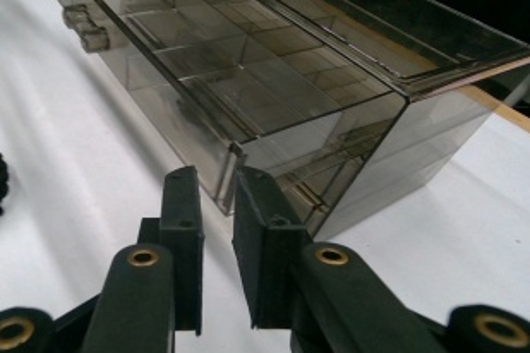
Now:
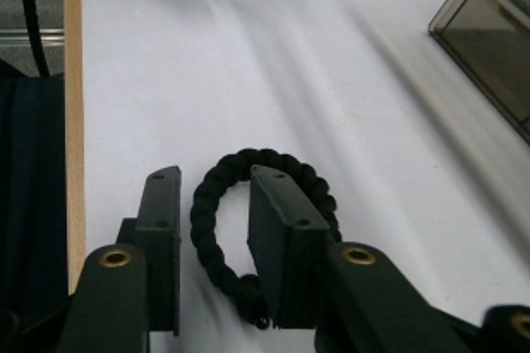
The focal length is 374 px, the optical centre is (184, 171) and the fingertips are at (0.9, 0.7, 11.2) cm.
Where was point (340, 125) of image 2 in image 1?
[41, 120]
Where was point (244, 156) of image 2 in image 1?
out of view
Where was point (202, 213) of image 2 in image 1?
out of view
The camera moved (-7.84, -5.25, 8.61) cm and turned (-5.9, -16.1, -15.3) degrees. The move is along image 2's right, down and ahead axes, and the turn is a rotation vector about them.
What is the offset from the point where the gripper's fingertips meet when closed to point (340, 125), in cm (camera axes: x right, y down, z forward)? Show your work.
Match in image 1: (41, 120)
Lens distortion: small
Without the rotation = (41, 120) rotated by (5.9, 16.1, 15.3) degrees = (172, 63)
Disparity in x = 172 - 340 = -168 px
Pixels from centre = 172 - 184 = -12 px
Depth = (focal length * move right - pixels from centre * move ahead) / disparity = (374 * (-7.84) - (-12) * 8.61) / (-168) = (-2932.16 - (-103.32)) / (-168) = -2828.84 / (-168) = 16.8 cm
Right of the camera = (x - centre x) * depth / focal length = (340 - 184) * 16.8 / 374 = 7.0 cm
Down from the camera = (y - centre y) * depth / focal length = (125 - 171) * 16.8 / 374 = -2.1 cm
From the fingertips = (right, down, depth) - fingertips = (7.0, -2.1, 16.8) - (0.9, 0.7, 11.2) = (6.1, -2.8, 5.6) cm
Is that point where the fingertips would close? no
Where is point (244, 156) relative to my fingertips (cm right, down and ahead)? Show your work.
Match in image 1: out of view, so can't triangulate
Depth: about 13.3 cm
Right of the camera = (x - centre x) * depth / focal length = (244 - 184) * 13.3 / 374 = 2.1 cm
Down from the camera = (y - centre y) * depth / focal length = (156 - 171) * 13.3 / 374 = -0.5 cm
From the fingertips = (right, down, depth) - fingertips = (2.1, -0.5, 13.3) - (0.9, 0.7, 11.2) = (1.2, -1.2, 2.1) cm
Is that point where the fingertips would close? no
